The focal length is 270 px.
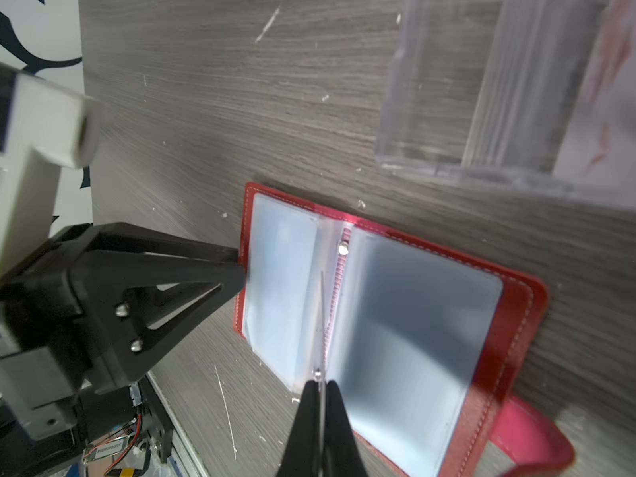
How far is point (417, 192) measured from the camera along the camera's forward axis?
4.26 inches

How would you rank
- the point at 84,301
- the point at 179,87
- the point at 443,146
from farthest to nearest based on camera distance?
1. the point at 179,87
2. the point at 84,301
3. the point at 443,146

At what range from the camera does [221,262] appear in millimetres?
161

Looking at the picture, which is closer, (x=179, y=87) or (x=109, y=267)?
(x=109, y=267)

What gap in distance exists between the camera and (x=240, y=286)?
0.562ft

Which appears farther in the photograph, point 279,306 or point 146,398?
point 146,398

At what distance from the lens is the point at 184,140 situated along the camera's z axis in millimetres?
229

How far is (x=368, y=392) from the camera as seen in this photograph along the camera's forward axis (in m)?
0.125

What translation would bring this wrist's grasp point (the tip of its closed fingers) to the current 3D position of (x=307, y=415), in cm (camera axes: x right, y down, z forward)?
(-0.5, -0.5, -1.9)

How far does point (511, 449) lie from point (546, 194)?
0.083 m

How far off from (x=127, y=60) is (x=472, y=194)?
36.3cm

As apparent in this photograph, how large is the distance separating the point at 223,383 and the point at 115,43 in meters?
0.367

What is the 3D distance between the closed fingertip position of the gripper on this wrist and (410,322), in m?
0.044

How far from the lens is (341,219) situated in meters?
0.129

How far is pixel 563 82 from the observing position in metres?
0.075

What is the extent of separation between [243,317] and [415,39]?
0.173 meters

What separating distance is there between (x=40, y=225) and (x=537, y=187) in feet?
0.674

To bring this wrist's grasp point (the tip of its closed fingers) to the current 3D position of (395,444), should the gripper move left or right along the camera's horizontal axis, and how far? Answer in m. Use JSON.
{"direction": "right", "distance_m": 0.033}

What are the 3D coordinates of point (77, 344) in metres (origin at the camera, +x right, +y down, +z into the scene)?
(-0.112, 0.046, 0.128)

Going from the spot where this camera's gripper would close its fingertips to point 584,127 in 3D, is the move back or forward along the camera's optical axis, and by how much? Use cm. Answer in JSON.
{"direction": "back", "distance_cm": 2.0}

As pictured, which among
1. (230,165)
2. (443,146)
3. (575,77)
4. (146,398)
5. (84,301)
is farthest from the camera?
(146,398)

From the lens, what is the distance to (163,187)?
0.270m

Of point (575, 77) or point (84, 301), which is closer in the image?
point (575, 77)

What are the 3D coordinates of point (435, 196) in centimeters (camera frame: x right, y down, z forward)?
(4.6, -1.6, 10.4)

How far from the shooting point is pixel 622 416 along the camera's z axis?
7.6cm

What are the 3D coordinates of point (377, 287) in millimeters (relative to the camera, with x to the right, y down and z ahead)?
(27, 20, 118)

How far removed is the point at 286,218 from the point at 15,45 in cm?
56.7
